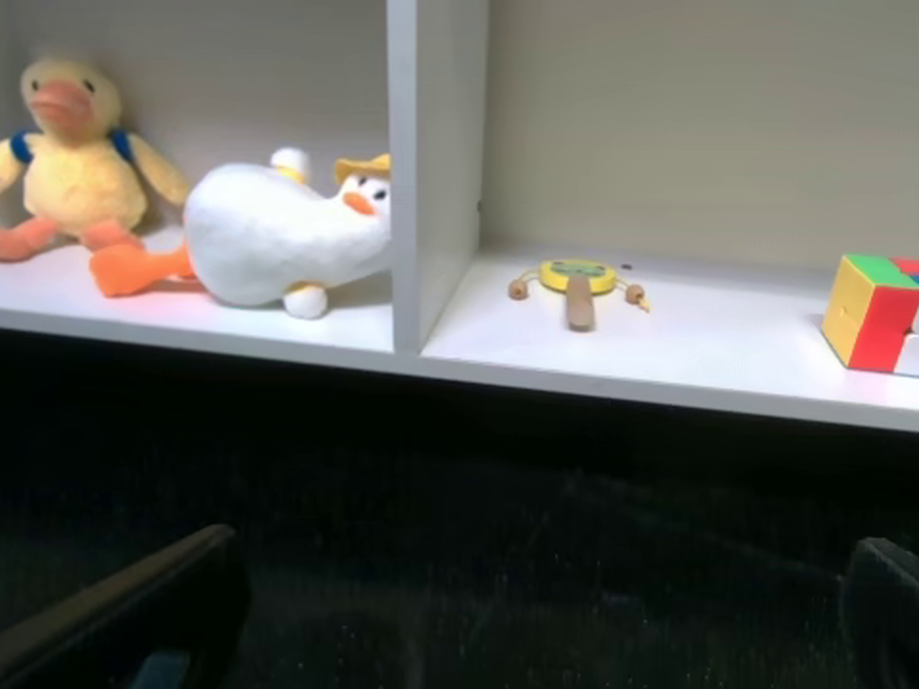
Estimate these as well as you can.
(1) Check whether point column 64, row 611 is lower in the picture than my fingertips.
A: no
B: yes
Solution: B: yes
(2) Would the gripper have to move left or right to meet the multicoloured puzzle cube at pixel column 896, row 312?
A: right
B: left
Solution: A: right
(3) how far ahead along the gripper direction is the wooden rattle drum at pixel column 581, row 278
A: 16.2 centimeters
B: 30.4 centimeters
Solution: B: 30.4 centimeters
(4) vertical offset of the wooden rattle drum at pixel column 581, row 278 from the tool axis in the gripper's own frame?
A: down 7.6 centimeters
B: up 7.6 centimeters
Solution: A: down 7.6 centimeters
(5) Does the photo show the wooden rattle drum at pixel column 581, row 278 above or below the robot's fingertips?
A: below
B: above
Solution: B: above
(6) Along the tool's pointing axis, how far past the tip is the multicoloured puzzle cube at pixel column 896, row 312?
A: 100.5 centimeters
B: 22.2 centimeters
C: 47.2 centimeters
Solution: B: 22.2 centimeters
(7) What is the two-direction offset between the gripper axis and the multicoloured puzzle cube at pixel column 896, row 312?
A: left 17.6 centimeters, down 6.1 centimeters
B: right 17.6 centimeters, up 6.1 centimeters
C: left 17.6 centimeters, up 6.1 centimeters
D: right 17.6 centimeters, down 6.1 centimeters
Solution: D: right 17.6 centimeters, down 6.1 centimeters
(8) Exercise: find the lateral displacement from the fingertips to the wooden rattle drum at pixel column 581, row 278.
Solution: Right 1.6 centimeters
